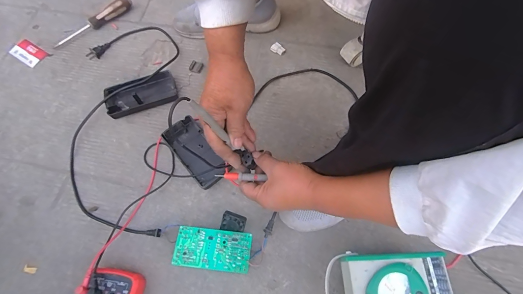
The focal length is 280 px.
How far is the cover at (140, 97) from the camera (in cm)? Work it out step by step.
Endpoints: (105, 105), (176, 84)
True size ≈ 15.8 cm
Apparent size = √((176 - 105)² + (105 - 84)²) = 74 px
Depth = focal length × true size / apparent size = 280 × 15.8 / 74 = 59.8 cm
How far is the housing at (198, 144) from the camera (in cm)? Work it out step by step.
Endpoints: (175, 122), (219, 180)
True size ≈ 14.0 cm
Apparent size = √((219 - 175)² + (180 - 122)²) = 73 px
Depth = focal length × true size / apparent size = 280 × 14.0 / 73 = 53.7 cm
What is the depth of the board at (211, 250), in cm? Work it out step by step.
Endpoints: (175, 244), (250, 253)
True size ≈ 12.5 cm
Apparent size = √((250 - 175)² + (253 - 244)²) = 76 px
Depth = focal length × true size / apparent size = 280 × 12.5 / 76 = 46.1 cm
